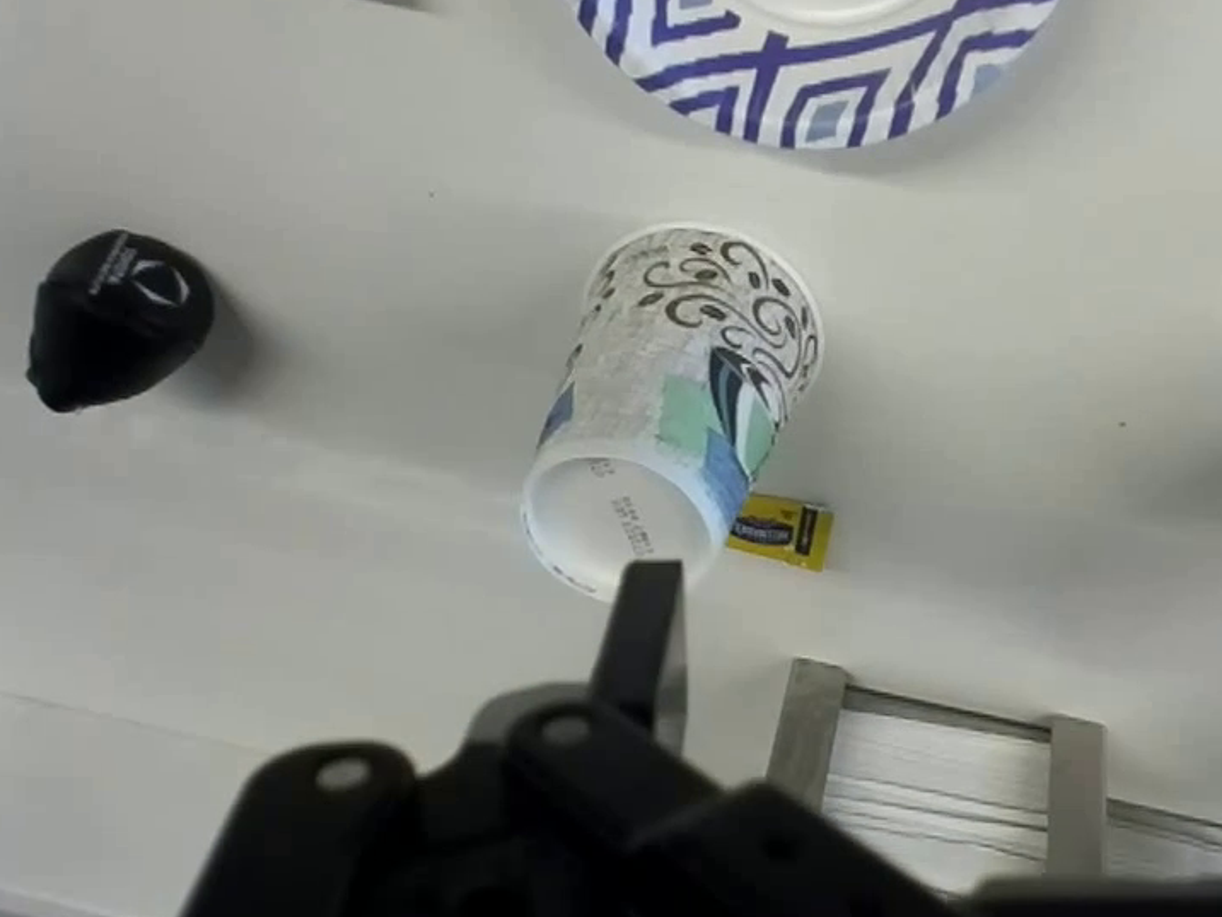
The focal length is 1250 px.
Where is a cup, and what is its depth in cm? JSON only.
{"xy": [695, 356], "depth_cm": 37.9}
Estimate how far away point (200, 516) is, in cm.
56.5
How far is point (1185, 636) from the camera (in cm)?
50.2
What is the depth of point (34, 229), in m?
0.479
